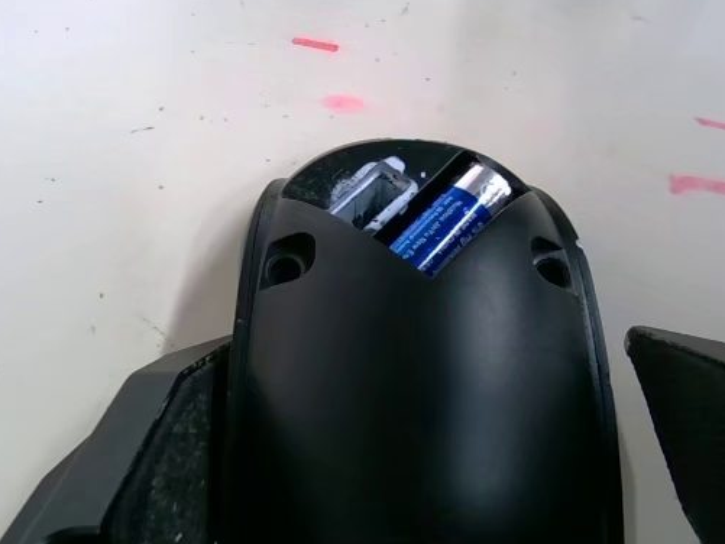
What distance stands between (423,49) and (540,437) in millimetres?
106

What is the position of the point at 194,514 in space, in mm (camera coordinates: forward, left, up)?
(74, 22, -32)

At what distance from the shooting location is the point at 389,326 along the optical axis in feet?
0.279

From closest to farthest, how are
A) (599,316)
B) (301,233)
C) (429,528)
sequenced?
(429,528)
(301,233)
(599,316)

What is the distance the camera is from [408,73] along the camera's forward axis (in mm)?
145

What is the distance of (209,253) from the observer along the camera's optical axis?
0.119 m

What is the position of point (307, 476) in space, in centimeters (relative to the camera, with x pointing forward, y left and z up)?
(7.4, 0.7, -2.7)

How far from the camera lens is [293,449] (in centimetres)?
7.6

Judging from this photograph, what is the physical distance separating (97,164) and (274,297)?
0.066 m

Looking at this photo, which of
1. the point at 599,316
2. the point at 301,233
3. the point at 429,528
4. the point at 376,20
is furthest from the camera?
the point at 376,20

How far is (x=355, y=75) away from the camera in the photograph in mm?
144

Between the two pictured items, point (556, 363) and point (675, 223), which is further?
point (675, 223)

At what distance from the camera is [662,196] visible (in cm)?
13.1

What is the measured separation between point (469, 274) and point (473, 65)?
0.079 meters

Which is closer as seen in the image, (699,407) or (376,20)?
(699,407)

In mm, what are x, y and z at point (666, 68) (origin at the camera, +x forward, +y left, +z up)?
(149, -81, 54)

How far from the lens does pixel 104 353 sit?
0.356 ft

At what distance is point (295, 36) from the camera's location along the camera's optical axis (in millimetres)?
149

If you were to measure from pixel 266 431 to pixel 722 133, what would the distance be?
13.4cm

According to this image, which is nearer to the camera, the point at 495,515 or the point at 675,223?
the point at 495,515

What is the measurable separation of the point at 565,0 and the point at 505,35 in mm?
24

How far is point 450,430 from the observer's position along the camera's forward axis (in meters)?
0.080
